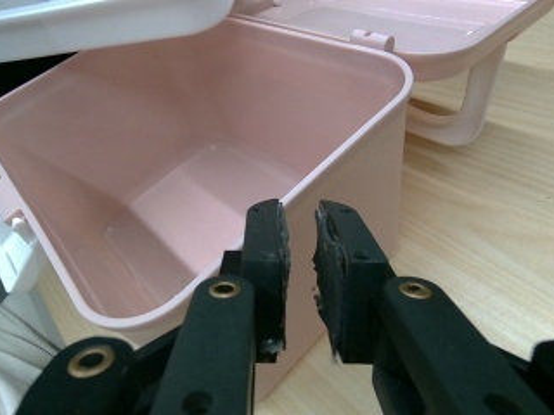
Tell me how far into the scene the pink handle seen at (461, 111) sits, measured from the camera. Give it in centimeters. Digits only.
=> 25.3
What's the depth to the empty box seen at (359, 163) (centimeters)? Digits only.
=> 13.7
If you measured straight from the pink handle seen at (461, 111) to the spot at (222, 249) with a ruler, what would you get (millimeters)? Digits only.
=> 190
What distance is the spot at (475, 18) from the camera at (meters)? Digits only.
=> 0.249
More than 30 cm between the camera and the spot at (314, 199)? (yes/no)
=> No.
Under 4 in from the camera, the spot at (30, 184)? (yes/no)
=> No.
